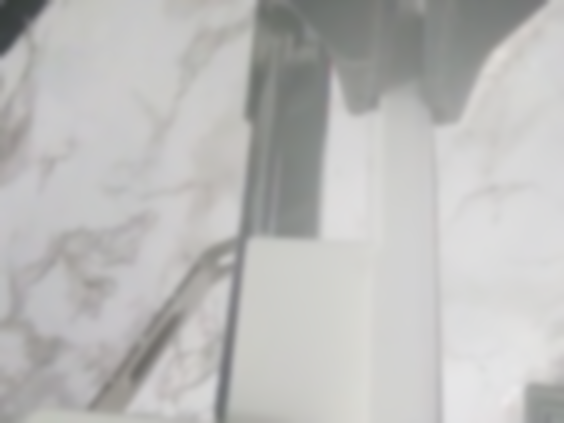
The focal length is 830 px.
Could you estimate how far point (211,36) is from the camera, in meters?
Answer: 0.339m
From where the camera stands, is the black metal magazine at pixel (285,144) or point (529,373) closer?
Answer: The black metal magazine at pixel (285,144)
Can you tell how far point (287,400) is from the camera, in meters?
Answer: 0.107m
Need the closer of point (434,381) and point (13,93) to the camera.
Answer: Point (434,381)
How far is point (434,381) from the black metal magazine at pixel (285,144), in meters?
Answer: 0.047m
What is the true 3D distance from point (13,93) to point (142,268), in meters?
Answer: 0.112m
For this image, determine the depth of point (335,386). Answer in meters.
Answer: 0.107m
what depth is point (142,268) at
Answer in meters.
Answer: 0.372m
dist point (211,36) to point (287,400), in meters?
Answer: 0.252m
